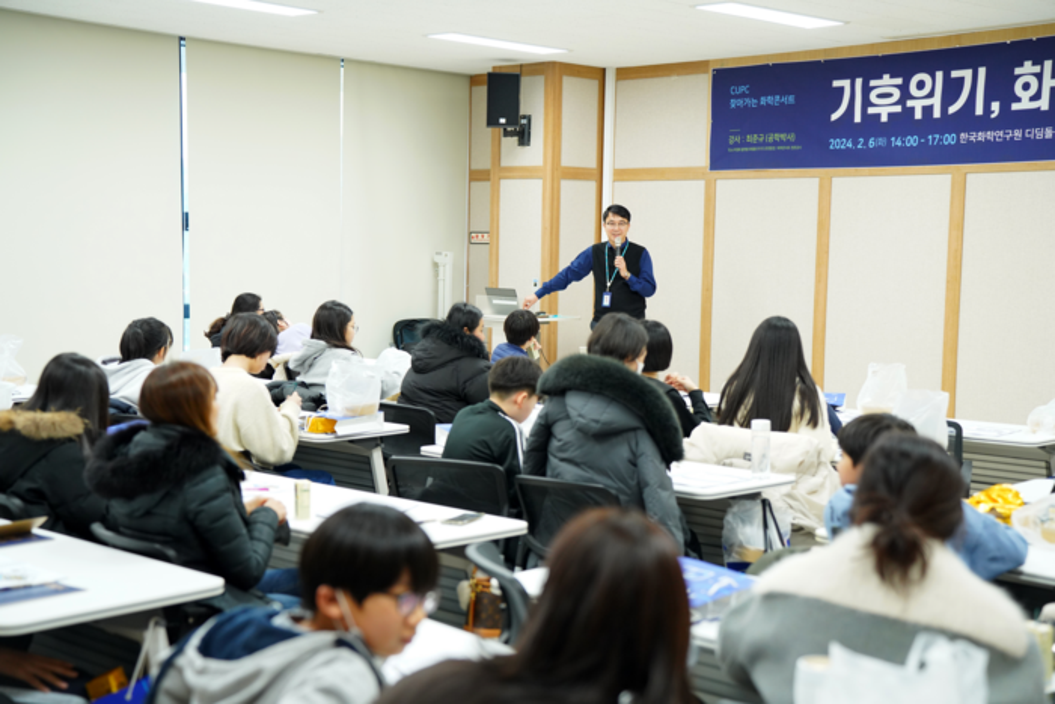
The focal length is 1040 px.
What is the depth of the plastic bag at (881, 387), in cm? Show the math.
Endpoints: (881, 363), (881, 411)
True size ≈ 23.3 cm
Size in pixels = 411 - 363 = 48 px
Distance from the camera = focal length * true size / size in pixels = 1040 * 23.3 / 48 = 504.8 cm
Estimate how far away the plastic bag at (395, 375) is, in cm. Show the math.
Endpoints: (392, 347), (392, 396)
True size ≈ 30.0 cm
Size in pixels = 396 - 347 = 49 px
Distance from the camera = focal length * true size / size in pixels = 1040 * 30.0 / 49 = 636.7 cm
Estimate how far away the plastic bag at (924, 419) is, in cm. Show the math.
Endpoints: (945, 392), (945, 449)
True size ≈ 23.2 cm
Size in pixels = 449 - 392 = 57 px
Distance from the camera = focal length * true size / size in pixels = 1040 * 23.2 / 57 = 423.3 cm
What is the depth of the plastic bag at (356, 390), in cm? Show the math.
Endpoints: (353, 357), (353, 416)
True size ≈ 28.0 cm
Size in pixels = 416 - 357 = 59 px
Distance from the camera = focal length * true size / size in pixels = 1040 * 28.0 / 59 = 493.6 cm
